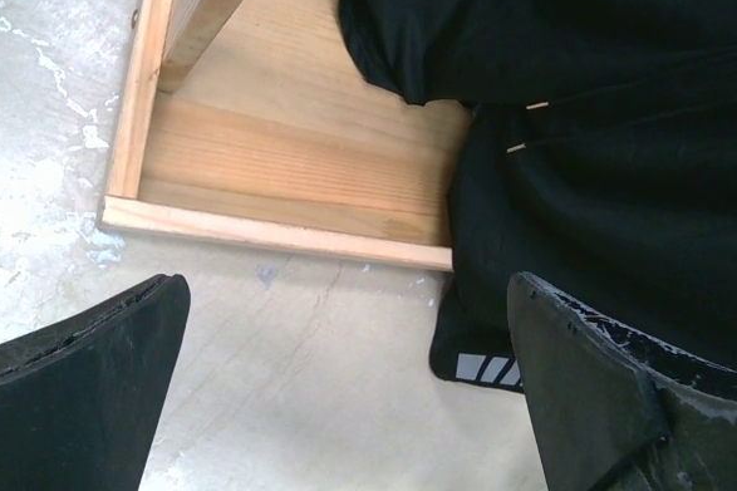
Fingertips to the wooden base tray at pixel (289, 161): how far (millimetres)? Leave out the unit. 274
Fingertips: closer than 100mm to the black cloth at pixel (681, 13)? No.
